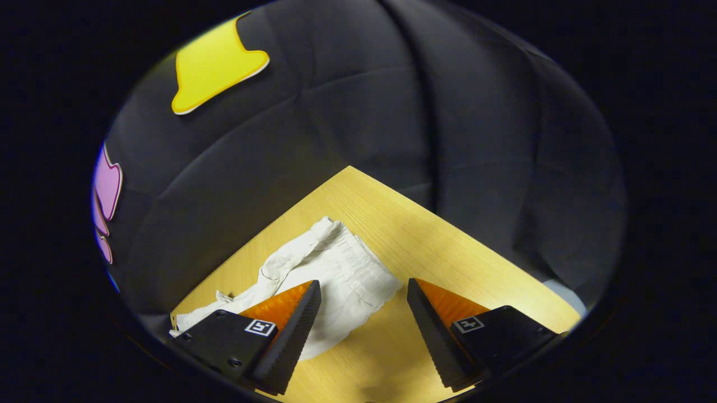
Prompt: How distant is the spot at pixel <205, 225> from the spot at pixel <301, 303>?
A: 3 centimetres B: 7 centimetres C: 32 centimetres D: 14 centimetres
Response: C

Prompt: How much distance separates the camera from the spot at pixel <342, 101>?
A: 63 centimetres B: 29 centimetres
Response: B

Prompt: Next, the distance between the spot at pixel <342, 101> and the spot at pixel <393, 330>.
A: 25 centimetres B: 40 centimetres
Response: B

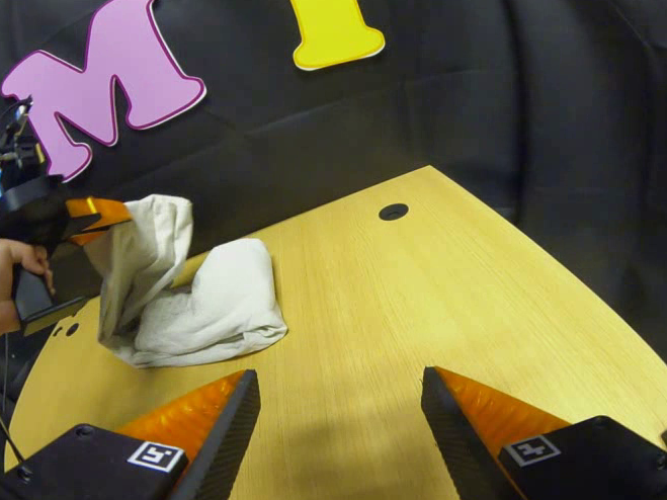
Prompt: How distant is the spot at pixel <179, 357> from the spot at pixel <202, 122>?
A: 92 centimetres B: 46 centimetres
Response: B

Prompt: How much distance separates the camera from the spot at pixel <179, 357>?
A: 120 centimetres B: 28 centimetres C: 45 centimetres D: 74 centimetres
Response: C

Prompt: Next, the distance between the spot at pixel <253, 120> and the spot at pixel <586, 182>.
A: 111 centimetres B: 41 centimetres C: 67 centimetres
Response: C

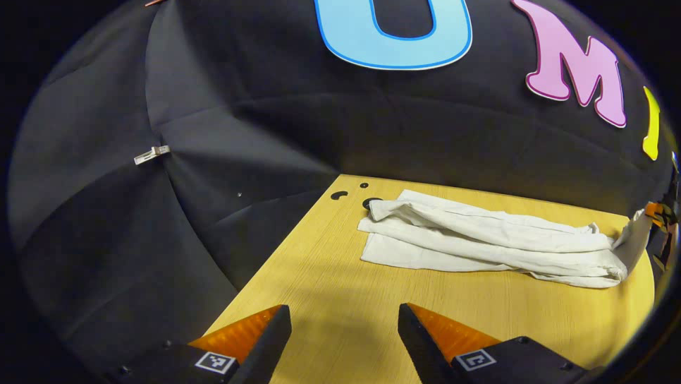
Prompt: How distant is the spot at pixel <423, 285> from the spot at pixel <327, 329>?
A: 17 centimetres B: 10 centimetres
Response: A

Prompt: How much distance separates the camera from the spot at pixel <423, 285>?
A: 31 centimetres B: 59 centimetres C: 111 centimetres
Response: A

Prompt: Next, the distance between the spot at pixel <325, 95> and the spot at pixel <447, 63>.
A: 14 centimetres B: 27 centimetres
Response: B

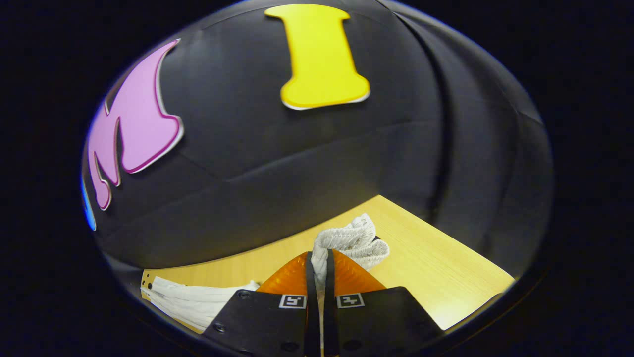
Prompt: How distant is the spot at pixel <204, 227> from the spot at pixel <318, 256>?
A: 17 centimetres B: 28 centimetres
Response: B

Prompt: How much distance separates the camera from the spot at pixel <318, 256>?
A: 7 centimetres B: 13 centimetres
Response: B

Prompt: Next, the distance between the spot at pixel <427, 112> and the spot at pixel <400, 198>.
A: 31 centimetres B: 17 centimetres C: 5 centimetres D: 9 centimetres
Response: A

